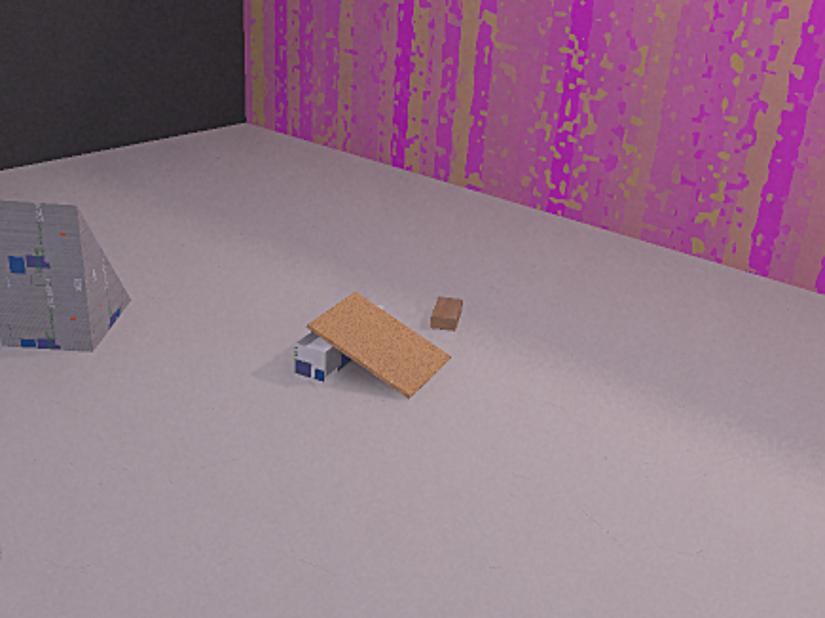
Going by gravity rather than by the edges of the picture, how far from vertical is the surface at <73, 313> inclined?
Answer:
roughly 0 degrees
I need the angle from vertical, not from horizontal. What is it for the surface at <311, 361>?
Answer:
roughly 1 degree
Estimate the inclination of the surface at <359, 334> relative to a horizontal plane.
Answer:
roughly 21 degrees
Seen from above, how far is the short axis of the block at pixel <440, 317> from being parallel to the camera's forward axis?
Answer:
roughly 80 degrees
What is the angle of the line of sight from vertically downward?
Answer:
roughly 65 degrees
